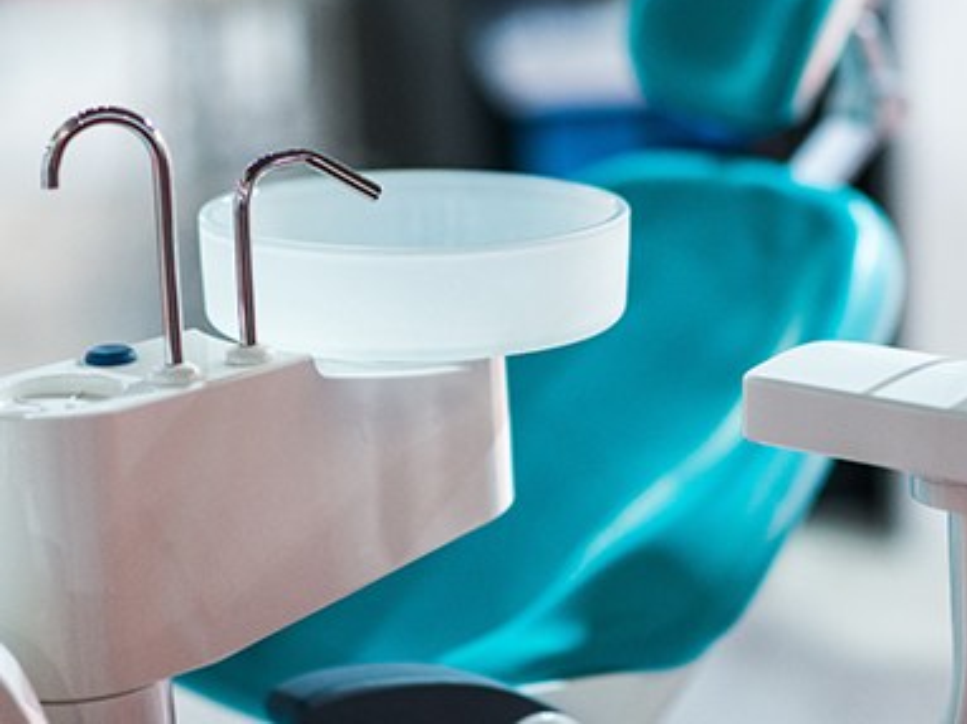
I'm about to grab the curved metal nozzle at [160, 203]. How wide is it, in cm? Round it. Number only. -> 8
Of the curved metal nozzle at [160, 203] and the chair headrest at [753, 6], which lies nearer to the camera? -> curved metal nozzle
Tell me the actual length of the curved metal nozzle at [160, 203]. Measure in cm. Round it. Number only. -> 16
